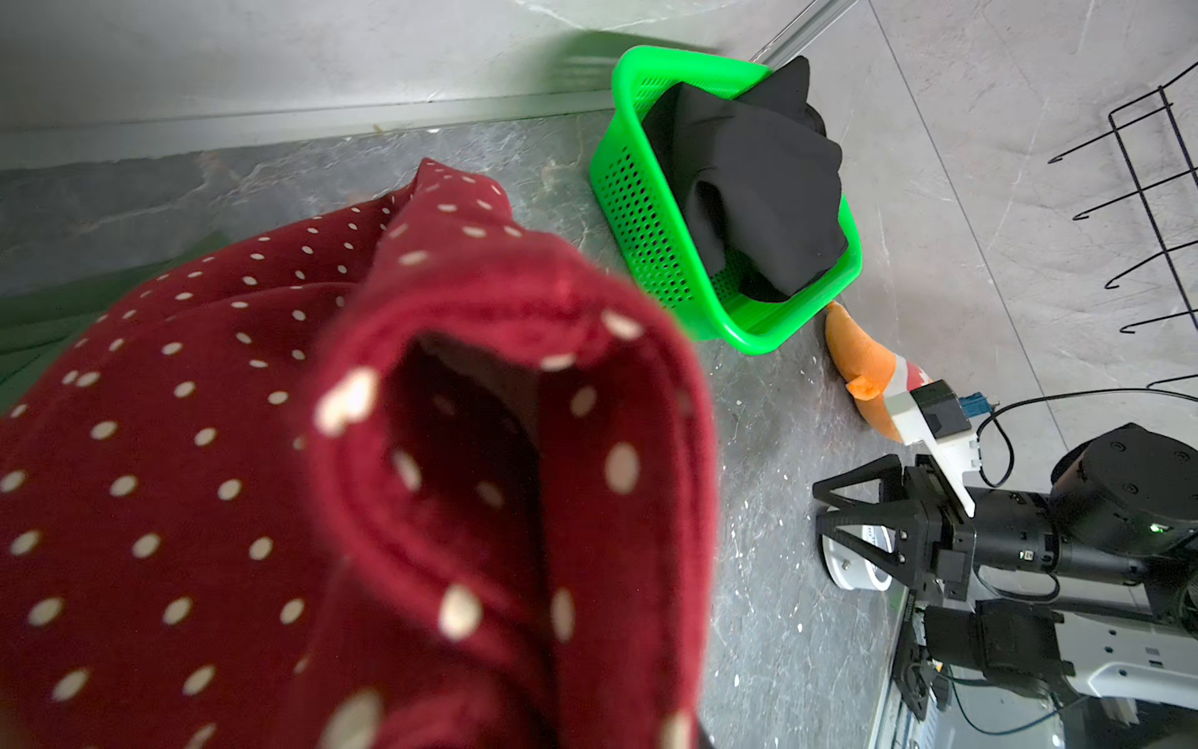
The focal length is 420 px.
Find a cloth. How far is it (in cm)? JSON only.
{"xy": [746, 154], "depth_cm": 36.4}
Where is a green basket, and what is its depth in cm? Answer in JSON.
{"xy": [717, 313], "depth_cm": 32.1}
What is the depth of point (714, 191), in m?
0.351
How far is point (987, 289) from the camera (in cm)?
62.9
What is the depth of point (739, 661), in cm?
37.1
